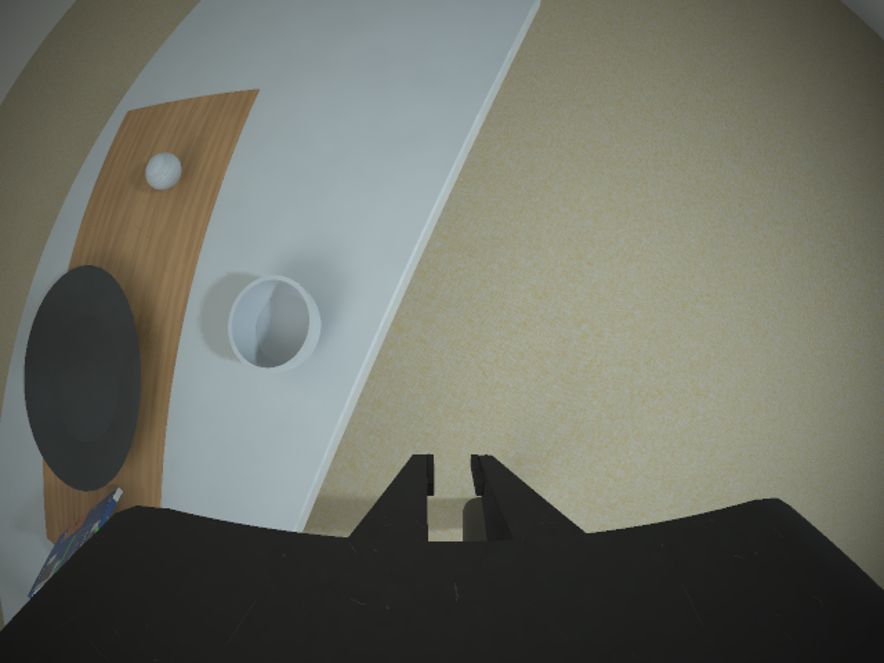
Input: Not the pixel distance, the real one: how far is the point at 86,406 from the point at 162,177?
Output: 258 millimetres
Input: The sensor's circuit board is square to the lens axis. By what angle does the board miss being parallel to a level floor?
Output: 8 deg
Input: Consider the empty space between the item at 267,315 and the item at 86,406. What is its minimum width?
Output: 109 millimetres
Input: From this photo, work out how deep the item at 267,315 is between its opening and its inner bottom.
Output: 29 millimetres
